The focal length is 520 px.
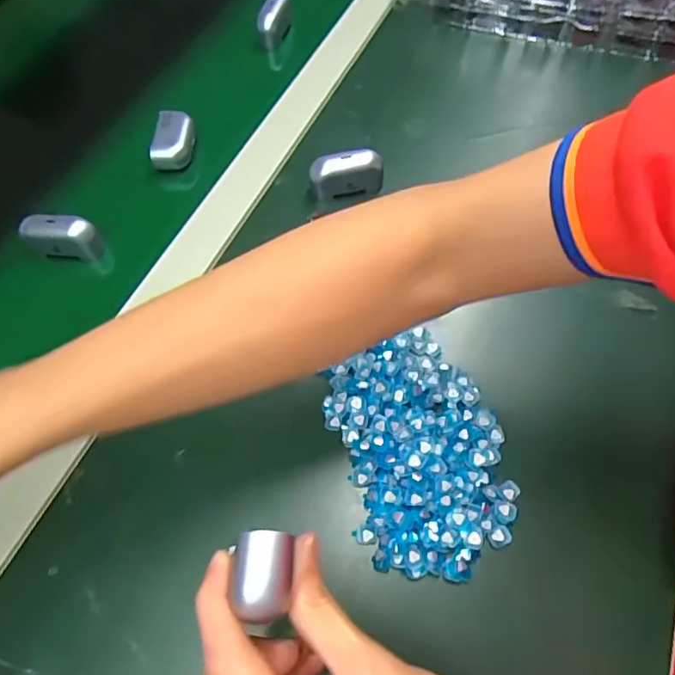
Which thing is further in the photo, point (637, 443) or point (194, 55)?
point (194, 55)

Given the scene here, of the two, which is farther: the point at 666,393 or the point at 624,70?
the point at 624,70

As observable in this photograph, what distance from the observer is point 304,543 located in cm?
21.8

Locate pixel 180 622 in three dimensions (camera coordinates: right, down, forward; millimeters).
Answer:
(-93, 168, 307)

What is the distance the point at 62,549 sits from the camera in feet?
0.997

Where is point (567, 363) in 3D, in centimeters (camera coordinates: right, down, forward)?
(16.3, 1.8, 37.1)

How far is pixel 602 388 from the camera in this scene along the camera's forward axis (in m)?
0.362

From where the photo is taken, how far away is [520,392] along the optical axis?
1.260 feet

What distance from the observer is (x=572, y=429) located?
0.368m

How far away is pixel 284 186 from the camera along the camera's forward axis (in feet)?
1.452

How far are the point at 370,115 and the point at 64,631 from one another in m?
0.458

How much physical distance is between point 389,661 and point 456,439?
14.6 cm

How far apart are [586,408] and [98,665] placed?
0.340m

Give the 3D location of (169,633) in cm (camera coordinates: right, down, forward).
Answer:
(-9.7, 17.1, 30.0)

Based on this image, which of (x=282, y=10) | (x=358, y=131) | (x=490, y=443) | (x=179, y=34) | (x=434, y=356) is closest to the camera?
(x=490, y=443)

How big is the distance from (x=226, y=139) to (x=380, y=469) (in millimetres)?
1340

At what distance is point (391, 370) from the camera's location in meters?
0.347

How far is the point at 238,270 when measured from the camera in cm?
23.0

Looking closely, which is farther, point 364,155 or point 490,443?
point 364,155

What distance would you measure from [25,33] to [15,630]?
113.4 cm

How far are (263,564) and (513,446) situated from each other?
0.245 m

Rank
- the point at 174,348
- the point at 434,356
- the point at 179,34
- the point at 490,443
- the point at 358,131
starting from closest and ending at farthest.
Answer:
the point at 174,348, the point at 490,443, the point at 434,356, the point at 358,131, the point at 179,34

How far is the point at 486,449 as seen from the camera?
1.056 feet
